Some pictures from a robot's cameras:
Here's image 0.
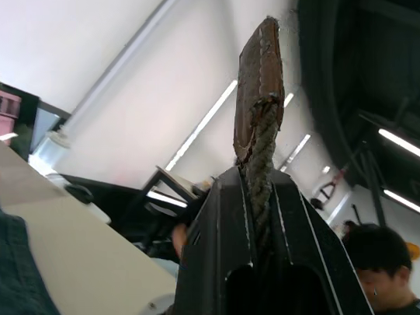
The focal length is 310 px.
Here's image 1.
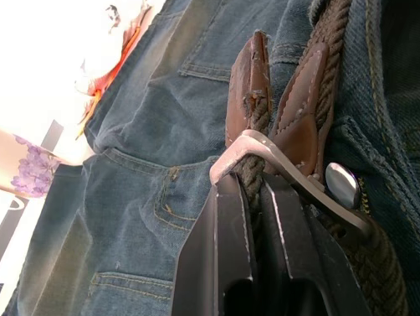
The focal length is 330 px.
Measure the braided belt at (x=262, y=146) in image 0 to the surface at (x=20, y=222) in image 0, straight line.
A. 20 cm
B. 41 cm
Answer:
B. 41 cm
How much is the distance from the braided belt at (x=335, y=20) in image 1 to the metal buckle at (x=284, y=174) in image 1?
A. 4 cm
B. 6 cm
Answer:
B. 6 cm
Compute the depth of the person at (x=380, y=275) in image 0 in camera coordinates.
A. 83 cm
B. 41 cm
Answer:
A. 83 cm
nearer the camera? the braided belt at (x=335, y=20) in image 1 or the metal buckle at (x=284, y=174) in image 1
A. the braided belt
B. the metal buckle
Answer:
B. the metal buckle
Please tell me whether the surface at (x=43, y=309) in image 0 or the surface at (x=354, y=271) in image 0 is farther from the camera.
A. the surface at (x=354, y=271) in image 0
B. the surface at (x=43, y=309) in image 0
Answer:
B. the surface at (x=43, y=309) in image 0
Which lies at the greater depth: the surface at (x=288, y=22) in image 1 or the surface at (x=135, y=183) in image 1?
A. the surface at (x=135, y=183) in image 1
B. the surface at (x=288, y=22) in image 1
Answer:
A. the surface at (x=135, y=183) in image 1
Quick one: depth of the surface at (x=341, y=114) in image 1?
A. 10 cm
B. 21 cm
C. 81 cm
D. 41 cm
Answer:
A. 10 cm
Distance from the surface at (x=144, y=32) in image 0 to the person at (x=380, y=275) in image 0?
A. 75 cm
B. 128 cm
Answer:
B. 128 cm
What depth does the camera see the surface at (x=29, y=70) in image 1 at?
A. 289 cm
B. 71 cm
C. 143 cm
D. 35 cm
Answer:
B. 71 cm
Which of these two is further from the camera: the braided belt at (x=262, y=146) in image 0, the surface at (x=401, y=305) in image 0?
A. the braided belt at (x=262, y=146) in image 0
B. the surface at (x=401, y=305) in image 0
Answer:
B. the surface at (x=401, y=305) in image 0
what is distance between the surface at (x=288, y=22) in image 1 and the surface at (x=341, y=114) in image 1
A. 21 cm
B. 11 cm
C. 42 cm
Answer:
B. 11 cm
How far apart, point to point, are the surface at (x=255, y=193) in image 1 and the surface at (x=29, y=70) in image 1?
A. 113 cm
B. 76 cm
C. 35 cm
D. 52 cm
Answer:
B. 76 cm
